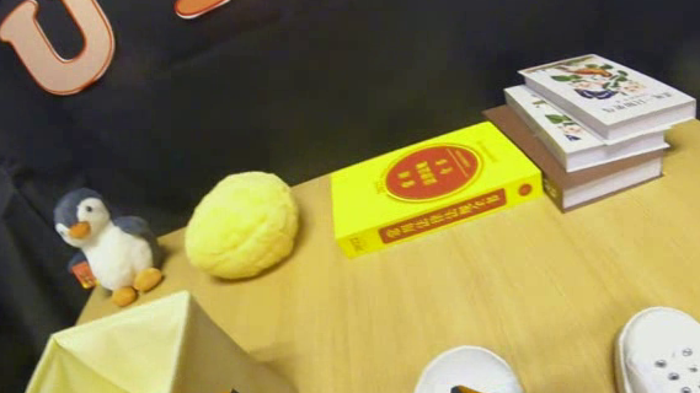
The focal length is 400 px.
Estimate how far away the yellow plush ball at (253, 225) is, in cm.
54.5
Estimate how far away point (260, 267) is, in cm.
54.3
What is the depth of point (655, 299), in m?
0.294
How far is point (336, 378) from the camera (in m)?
0.374
